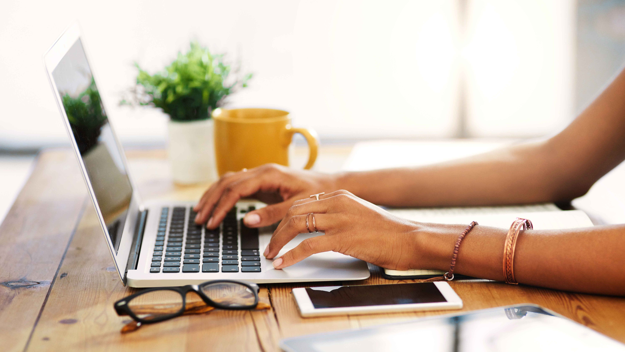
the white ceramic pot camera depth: 38.4 inches
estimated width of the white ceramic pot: 2.4 inches
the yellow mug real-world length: 5.0 inches
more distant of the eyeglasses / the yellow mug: the yellow mug
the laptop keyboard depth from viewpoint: 29.2 inches
